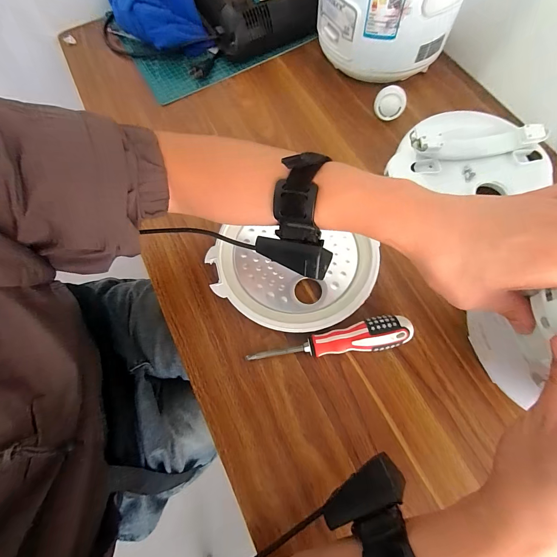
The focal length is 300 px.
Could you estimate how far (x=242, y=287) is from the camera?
14.65 inches

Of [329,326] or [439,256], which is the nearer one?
[439,256]

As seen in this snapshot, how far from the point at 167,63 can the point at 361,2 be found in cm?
34.7

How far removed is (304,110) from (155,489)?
0.62m

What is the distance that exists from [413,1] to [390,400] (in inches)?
19.01

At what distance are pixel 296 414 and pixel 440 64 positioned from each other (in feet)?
1.91

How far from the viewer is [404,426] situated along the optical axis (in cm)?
32.1

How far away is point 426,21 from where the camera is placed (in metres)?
0.39

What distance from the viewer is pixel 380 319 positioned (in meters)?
0.33

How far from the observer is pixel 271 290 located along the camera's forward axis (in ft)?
1.22

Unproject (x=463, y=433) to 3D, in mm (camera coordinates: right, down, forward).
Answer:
(197, 166, 319)

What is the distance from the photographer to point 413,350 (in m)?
0.34

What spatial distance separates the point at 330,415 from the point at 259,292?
0.16m

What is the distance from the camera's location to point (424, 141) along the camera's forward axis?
381 millimetres

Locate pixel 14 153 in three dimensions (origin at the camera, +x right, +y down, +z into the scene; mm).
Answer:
(-177, -84, 203)

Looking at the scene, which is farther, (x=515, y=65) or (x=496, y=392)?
(x=515, y=65)

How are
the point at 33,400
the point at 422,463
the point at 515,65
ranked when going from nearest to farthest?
the point at 33,400 < the point at 422,463 < the point at 515,65

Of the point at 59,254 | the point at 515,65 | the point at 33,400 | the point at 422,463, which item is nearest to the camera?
the point at 33,400

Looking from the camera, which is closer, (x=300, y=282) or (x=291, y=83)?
(x=300, y=282)

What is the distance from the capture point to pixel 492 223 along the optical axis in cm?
19.7

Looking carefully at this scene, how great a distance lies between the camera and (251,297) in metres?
0.36

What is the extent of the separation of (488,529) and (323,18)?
0.61m

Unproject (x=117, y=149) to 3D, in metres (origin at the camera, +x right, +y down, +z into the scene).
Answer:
(-0.130, -0.104, 0.244)
